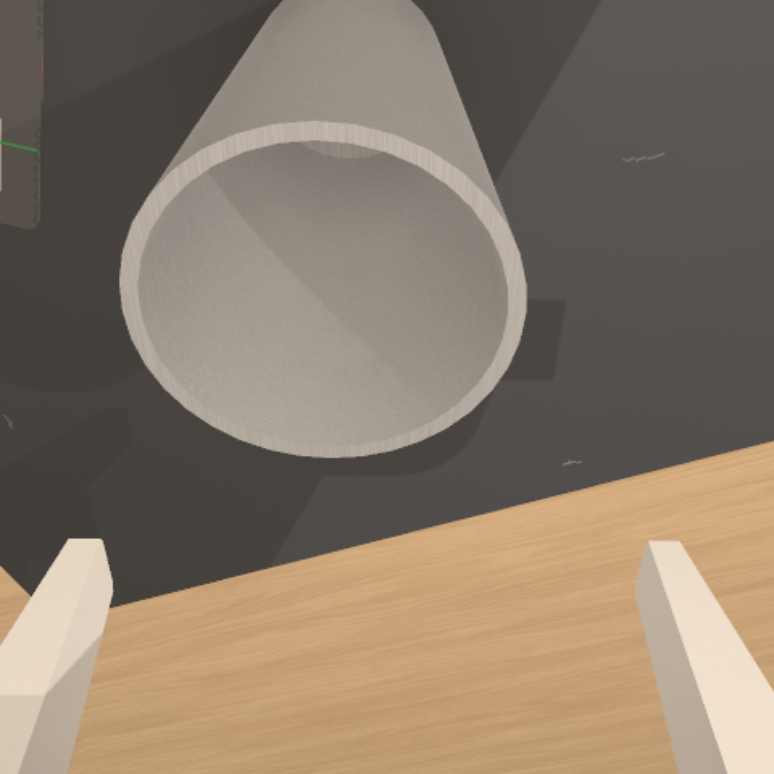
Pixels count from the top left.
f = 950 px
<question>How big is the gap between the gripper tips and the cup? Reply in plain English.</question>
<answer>I'd put it at 10.3 cm.</answer>
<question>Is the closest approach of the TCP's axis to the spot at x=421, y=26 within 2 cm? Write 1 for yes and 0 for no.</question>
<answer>0</answer>
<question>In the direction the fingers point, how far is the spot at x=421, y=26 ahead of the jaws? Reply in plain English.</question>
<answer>Approx. 12.1 cm.</answer>
